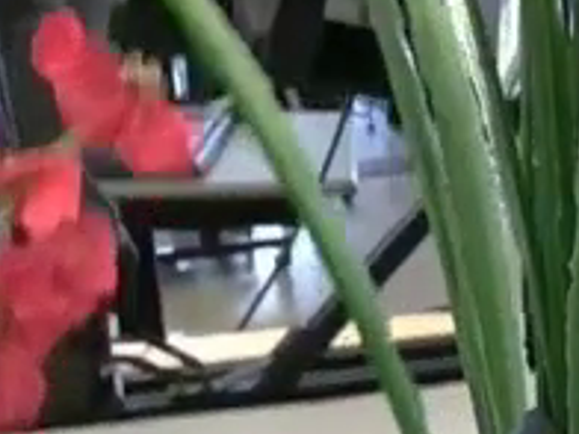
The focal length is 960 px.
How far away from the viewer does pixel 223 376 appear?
0.766 metres

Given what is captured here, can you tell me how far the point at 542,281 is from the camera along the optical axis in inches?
3.80

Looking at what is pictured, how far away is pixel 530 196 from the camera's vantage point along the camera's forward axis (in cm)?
9.8

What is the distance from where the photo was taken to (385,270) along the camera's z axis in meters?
0.736

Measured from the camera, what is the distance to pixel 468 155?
10.2 centimetres

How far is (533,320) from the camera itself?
0.098m
